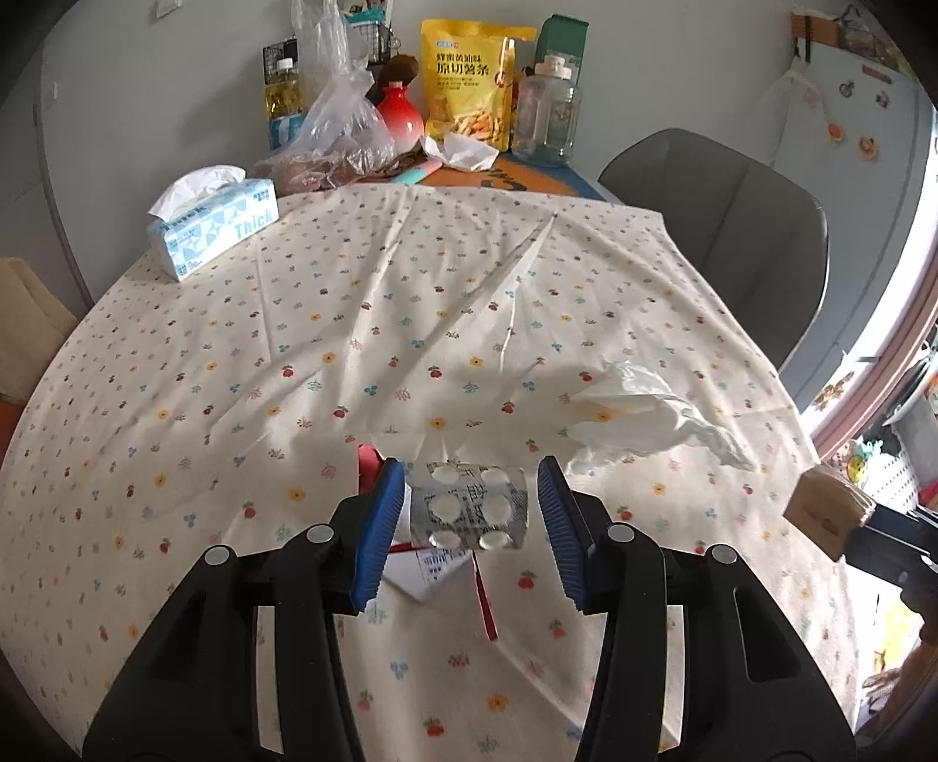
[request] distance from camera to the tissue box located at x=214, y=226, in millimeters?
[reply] It's about 269 millimeters away.
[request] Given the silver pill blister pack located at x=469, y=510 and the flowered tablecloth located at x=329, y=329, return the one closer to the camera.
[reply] Going with the silver pill blister pack.
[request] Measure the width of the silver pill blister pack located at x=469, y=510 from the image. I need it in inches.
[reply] Something like 1.5 inches.
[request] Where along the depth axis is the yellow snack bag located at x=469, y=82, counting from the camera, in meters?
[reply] I'd say 0.482 meters.
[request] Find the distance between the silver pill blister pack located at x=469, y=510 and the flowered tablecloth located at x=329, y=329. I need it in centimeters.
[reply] About 16.2 centimeters, straight-line.
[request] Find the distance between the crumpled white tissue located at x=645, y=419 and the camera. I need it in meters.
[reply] Close to 0.145 meters.
